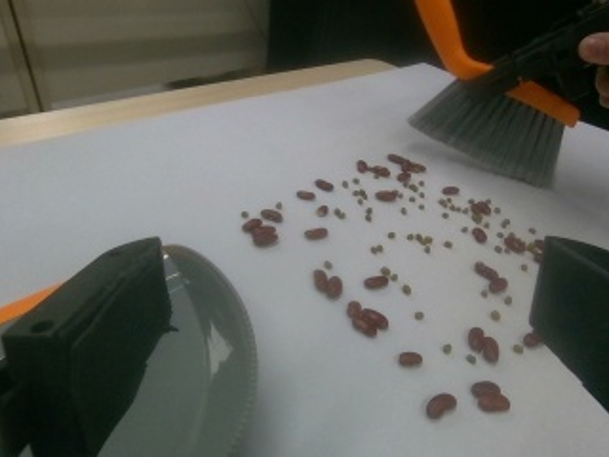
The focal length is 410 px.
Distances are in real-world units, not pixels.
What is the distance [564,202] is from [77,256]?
0.387 meters

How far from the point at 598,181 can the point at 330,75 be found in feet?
1.262

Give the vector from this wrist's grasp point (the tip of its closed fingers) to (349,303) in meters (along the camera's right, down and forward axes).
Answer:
(0.015, 0.036, 0.125)

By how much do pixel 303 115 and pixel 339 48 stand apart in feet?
3.531

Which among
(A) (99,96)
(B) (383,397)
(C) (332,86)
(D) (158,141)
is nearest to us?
(B) (383,397)

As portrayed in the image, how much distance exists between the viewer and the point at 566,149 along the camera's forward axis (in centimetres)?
46.1

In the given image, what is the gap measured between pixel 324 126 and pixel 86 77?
124.0 cm

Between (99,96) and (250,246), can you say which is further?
(99,96)

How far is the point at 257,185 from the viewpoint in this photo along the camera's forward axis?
32.4 centimetres

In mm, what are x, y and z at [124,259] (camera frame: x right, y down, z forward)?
(-35, 6, 81)

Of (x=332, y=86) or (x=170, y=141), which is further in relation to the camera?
(x=332, y=86)

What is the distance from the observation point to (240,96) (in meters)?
0.520

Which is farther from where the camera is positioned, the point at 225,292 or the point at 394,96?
the point at 394,96

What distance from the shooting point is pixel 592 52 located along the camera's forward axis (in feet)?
0.933

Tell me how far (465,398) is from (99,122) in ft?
1.340

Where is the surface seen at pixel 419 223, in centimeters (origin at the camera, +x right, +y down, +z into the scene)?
(8.7, -0.4, 31.0)

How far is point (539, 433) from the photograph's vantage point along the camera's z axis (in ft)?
0.618

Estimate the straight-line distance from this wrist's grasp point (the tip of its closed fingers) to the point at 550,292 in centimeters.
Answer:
5.0

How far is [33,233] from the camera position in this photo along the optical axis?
0.253 m

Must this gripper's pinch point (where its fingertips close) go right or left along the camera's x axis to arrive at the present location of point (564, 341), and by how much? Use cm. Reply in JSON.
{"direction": "right", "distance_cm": 4.1}

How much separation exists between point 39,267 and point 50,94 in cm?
132.8

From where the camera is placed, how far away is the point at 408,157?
0.395 m

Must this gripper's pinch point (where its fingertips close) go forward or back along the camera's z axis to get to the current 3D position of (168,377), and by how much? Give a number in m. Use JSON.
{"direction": "forward", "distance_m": 0.075}

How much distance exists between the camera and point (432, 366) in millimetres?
211

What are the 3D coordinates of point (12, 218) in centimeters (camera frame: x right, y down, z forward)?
(-18.6, -0.7, 26.2)

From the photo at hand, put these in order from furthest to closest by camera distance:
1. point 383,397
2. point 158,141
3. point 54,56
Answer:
point 54,56 → point 158,141 → point 383,397

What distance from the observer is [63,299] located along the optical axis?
0.067 metres
